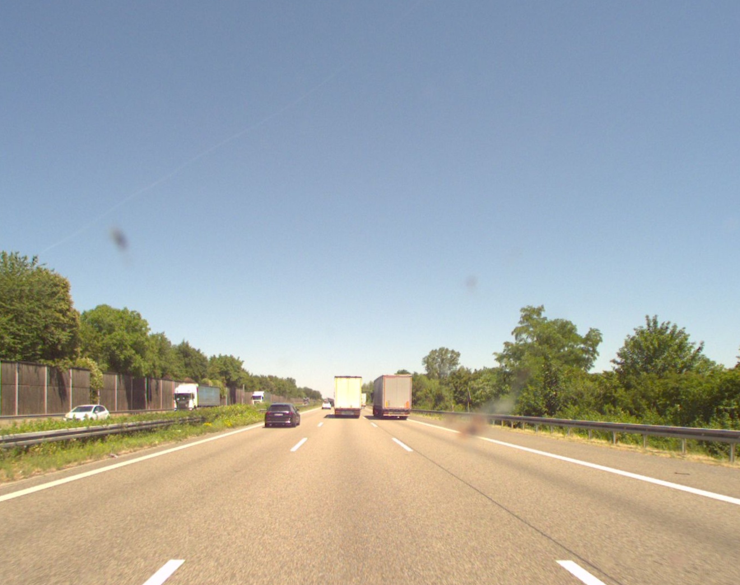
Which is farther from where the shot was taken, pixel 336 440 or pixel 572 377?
pixel 572 377

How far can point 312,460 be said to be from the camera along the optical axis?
1378 centimetres

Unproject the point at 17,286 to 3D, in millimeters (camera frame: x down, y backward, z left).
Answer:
(-467, -48897, 32306)

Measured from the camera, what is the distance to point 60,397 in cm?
5134

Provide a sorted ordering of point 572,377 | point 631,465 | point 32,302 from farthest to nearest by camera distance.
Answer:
point 32,302
point 572,377
point 631,465

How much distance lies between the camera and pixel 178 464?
12996mm

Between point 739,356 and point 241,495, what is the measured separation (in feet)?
67.0

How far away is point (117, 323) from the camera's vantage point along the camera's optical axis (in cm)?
6692

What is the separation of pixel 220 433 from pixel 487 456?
1526 centimetres

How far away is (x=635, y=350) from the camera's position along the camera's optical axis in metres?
29.7

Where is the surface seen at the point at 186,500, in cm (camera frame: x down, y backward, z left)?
(319, -793, 289)

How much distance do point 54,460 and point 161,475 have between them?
3241mm

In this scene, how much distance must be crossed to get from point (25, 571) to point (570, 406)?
31258 mm

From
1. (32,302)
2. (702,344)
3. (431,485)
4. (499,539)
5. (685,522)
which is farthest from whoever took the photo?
(32,302)

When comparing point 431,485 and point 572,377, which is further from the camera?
point 572,377

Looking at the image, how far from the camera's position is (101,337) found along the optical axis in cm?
6578

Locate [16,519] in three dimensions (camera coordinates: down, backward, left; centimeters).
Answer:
(296, -659, 475)

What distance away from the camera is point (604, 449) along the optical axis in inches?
676

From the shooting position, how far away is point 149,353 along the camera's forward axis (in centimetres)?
7156

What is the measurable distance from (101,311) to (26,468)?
62.0 meters

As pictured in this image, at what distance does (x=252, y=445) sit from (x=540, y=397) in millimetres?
21384

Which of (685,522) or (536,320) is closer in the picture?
(685,522)

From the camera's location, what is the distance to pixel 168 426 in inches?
934
